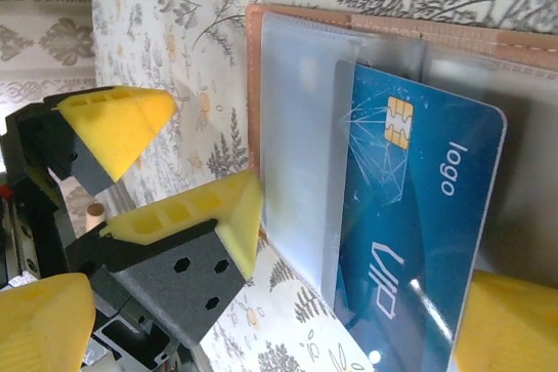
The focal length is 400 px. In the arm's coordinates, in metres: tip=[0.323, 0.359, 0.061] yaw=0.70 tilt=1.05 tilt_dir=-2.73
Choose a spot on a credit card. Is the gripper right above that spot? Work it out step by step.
Credit card: pixel (414, 232)
Where the gripper would land: (372, 252)
Offset right in the picture ≈ 0.014 m
Offset up in the picture ≈ 0.012 m
Picture right, in the arm's axes = (cos(yaw), sin(yaw)) = (cos(0.70), sin(0.70)) = (0.765, 0.644)
Picture up, in the arm's axes = (-sin(yaw), cos(yaw)) = (-0.644, 0.765)
Move = offset right · picture right + offset up · picture up = 0.014 · (0.765, 0.644) + 0.012 · (-0.644, 0.765) = (0.003, 0.018) m
Target = tip + move = (0.323, 0.359) + (0.003, 0.018) = (0.326, 0.377) m
Length of the move = √(0.003² + 0.018²) = 0.018 m
Lined up (within 0.02 m)? 0.018 < 0.02, so yes
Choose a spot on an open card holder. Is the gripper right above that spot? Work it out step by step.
Open card holder: pixel (291, 128)
Where the gripper would land: (372, 252)
Offset right in the picture ≈ -0.040 m
Offset up in the picture ≈ 0.030 m
Picture right, in the arm's axes = (cos(yaw), sin(yaw)) = (cos(0.70), sin(0.70)) = (0.765, 0.644)
Picture up, in the arm's axes = (-sin(yaw), cos(yaw)) = (-0.644, 0.765)
Move = offset right · picture right + offset up · picture up = -0.040 · (0.765, 0.644) + 0.030 · (-0.644, 0.765) = (-0.050, -0.003) m
Target = tip + move = (0.323, 0.359) + (-0.050, -0.003) = (0.273, 0.356) m
Length of the move = √((-0.050)² + (-0.003)²) = 0.050 m
Lined up (within 0.02 m)? 0.050 ≥ 0.02, so no
